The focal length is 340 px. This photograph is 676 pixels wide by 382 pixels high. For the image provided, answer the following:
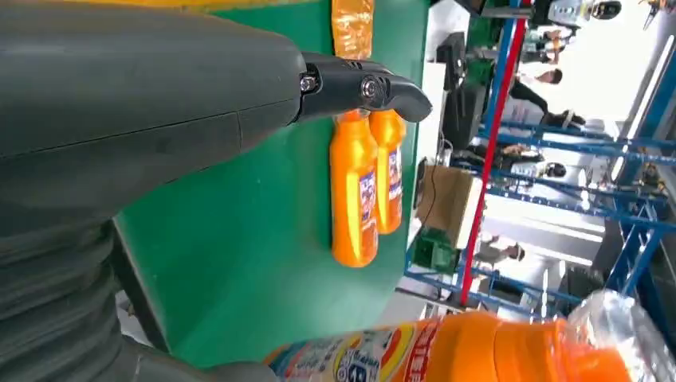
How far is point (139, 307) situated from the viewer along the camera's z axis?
30.3 cm

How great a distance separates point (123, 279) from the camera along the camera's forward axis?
0.932ft

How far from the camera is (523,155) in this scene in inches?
156.85

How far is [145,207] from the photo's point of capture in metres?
0.28
